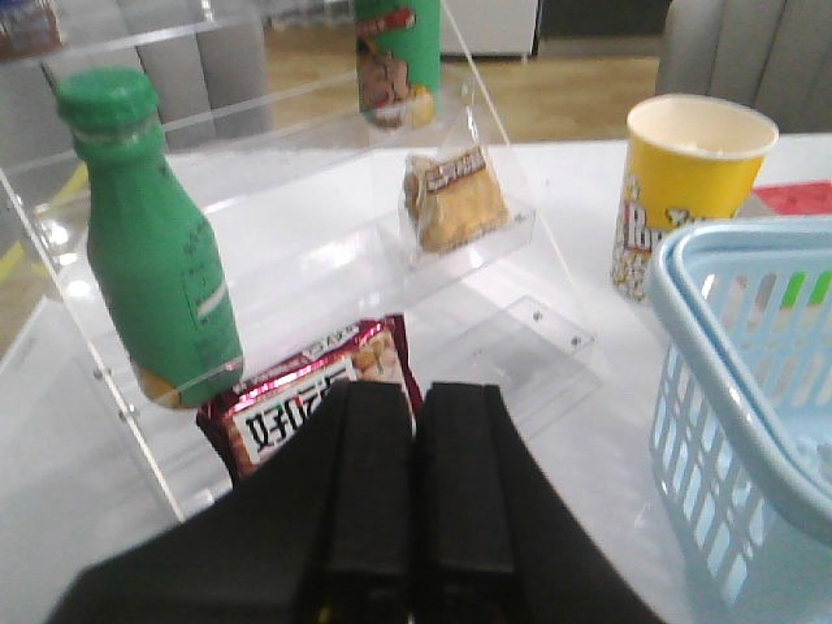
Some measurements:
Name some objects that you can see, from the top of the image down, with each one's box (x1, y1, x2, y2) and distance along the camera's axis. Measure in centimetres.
- green chip can: [355, 0, 441, 127]; 47.3 cm
- green bottle: [57, 68, 242, 407]; 32.9 cm
- yellow paper cup: [611, 95, 779, 300]; 50.7 cm
- brown snack package: [403, 147, 510, 252]; 48.8 cm
- red packet: [754, 181, 832, 216]; 60.8 cm
- light blue plastic basket: [647, 217, 832, 624]; 28.4 cm
- dark red snack packet: [196, 315, 421, 482]; 37.0 cm

